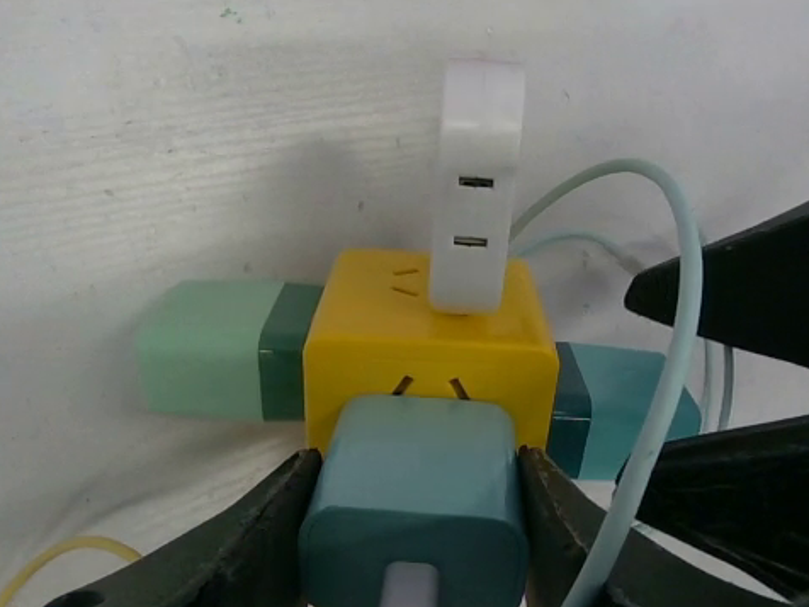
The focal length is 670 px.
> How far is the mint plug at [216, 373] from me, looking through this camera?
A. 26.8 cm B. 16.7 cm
B
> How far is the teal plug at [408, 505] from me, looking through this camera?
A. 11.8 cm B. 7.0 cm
A
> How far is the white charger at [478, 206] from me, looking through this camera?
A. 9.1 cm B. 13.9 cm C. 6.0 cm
B
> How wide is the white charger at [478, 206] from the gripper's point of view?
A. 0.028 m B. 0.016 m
B
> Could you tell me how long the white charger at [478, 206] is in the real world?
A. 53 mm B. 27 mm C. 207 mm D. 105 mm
A
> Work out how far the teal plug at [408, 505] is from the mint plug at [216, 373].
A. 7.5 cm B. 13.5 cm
A
